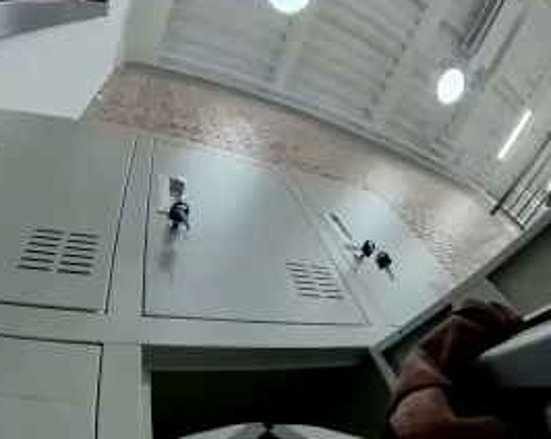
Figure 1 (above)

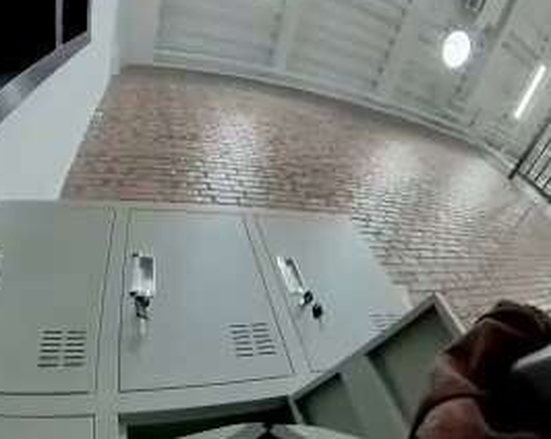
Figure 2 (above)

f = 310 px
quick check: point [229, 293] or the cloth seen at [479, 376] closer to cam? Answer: the cloth seen at [479, 376]
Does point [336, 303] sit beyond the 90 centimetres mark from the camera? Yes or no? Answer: no
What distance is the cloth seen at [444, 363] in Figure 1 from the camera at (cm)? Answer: 16.2 centimetres
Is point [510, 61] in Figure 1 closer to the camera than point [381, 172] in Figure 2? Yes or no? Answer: no
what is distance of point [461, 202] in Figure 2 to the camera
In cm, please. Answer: 265.6 centimetres
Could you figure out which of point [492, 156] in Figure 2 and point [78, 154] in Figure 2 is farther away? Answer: point [492, 156] in Figure 2
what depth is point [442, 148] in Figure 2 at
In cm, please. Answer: 384.1 centimetres
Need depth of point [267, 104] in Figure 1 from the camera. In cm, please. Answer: 314.2 centimetres
